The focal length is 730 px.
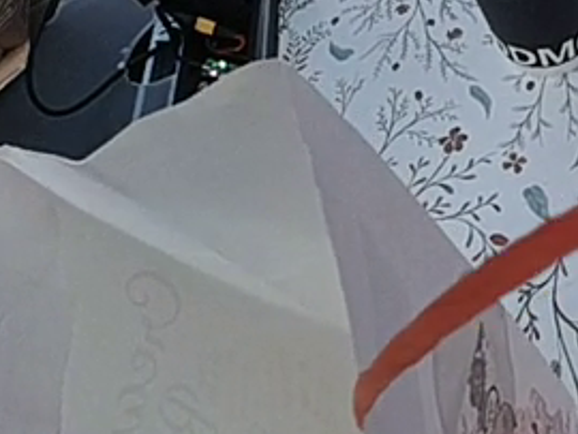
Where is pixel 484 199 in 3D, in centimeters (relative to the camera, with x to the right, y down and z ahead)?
(11.7, -1.2, 42.9)

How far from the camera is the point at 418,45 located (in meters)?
0.519

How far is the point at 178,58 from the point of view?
2.081 ft

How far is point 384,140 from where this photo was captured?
48.7 cm

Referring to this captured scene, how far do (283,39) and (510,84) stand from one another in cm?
20.5

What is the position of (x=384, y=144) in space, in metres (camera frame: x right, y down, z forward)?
(0.063, -0.049, 0.484)

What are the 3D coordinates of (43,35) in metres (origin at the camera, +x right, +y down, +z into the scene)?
(-0.282, -0.213, 0.798)

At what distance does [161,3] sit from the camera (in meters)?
0.579

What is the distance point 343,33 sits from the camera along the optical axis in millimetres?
563

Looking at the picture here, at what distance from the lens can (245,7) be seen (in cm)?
60.6

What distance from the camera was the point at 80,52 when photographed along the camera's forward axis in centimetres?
73.4

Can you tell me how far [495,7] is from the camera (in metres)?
0.411

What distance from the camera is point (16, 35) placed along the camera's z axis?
78.7cm
